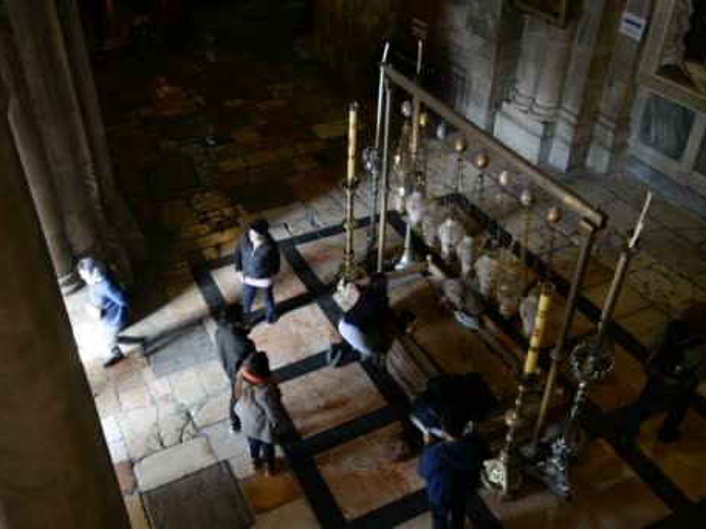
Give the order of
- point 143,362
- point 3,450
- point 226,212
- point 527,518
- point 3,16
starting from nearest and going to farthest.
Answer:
1. point 3,16
2. point 3,450
3. point 527,518
4. point 143,362
5. point 226,212

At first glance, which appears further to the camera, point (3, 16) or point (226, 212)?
point (226, 212)

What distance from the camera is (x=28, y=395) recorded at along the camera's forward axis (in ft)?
9.20

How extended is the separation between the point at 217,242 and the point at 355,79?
4283 mm

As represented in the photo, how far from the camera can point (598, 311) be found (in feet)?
23.7

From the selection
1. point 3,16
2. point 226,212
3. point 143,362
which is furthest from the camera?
point 226,212

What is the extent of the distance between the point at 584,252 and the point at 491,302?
2.78m

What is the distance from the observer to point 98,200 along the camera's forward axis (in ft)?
22.5

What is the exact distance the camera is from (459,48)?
397 inches

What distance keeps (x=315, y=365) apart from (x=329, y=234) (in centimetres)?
208

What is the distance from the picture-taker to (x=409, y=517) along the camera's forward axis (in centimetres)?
533

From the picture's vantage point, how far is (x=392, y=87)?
611cm

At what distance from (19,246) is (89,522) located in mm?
1506

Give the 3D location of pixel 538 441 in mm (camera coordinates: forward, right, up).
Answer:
(5480, 1331, -1278)

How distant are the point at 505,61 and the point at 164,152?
4.53m

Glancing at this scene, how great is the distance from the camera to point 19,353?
8.85 ft

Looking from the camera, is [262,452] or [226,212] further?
[226,212]

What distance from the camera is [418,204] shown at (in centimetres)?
636

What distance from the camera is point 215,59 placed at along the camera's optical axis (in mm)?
12366

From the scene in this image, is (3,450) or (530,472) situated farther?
(530,472)

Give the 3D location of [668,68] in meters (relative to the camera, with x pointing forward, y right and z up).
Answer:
(8.22, 3.37, 2.10)

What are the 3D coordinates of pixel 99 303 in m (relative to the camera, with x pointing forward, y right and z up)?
(6.23, -2.13, -0.33)

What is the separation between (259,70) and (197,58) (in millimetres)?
1270
